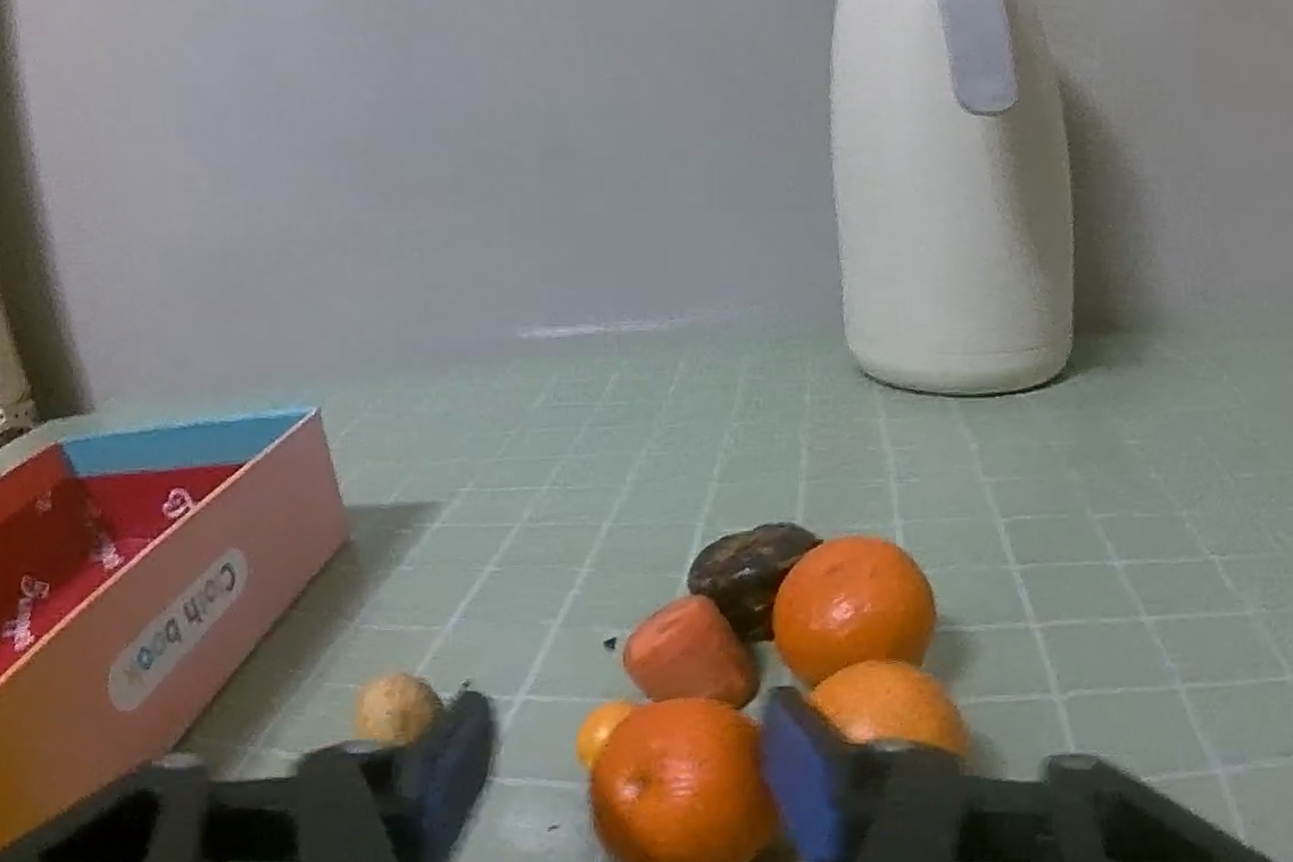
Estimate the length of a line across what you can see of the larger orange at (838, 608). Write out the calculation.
Real size: about 4.1 cm
Edge pixels: (773, 621), (931, 590)
Size in pixels = sqrt((931 - 773)^2 + (621 - 590)^2) = 161 px
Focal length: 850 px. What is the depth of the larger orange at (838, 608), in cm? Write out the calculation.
Distance = focal length * real size / size in pixels = 850 * 4.1 / 161 = 21.6 cm
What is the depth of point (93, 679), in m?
0.194
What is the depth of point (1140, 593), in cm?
23.6
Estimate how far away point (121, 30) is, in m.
0.552
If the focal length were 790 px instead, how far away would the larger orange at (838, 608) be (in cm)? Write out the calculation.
Distance = focal length * real size / size in pixels = 790 * 4.1 / 161 = 20.1 cm
